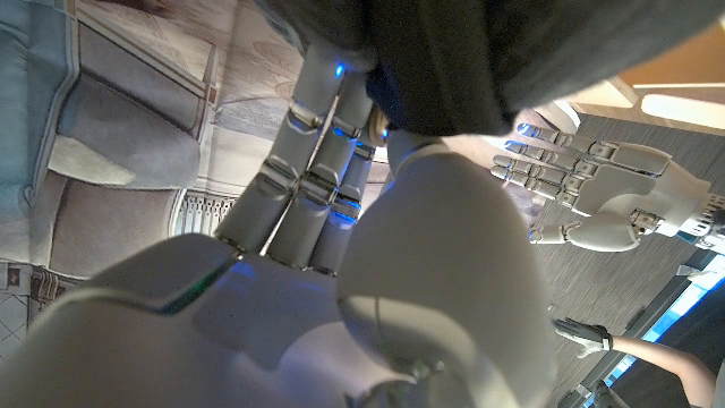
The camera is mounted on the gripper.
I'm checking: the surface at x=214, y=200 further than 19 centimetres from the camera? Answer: Yes.
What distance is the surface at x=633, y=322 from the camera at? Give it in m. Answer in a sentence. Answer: Measured from the camera, the surface at x=633, y=322 is 1.415 metres away.
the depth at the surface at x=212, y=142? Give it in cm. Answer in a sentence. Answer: The surface at x=212, y=142 has a depth from the camera of 39.3 centimetres.
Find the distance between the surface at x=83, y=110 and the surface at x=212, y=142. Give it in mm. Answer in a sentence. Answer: A string stretched from the surface at x=83, y=110 to the surface at x=212, y=142 would measure 172 millimetres.
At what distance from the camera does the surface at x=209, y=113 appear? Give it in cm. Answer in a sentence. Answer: The camera sees the surface at x=209, y=113 at a depth of 37.7 centimetres.
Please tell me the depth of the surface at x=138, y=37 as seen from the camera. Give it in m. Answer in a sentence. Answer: From the viewpoint of this photo, the surface at x=138, y=37 is 0.341 metres away.
